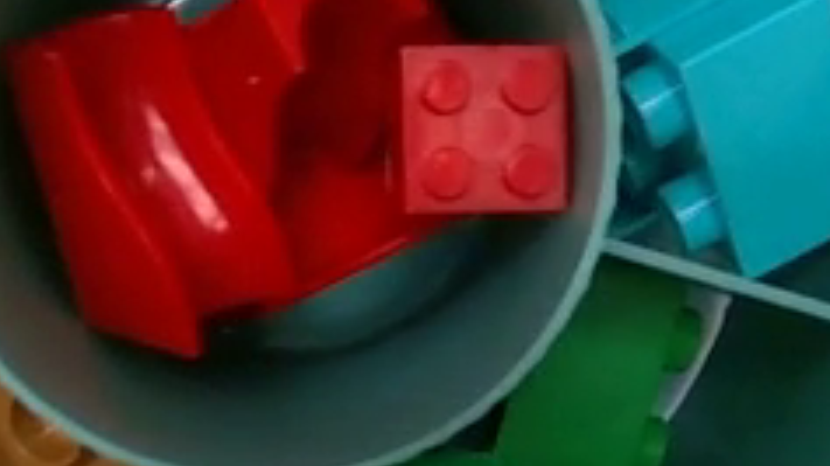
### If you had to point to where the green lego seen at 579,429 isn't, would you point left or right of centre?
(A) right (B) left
(B)

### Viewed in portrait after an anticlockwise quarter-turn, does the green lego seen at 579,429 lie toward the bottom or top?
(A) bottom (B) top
(B)

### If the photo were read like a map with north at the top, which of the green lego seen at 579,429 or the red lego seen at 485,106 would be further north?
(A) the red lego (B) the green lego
(A)

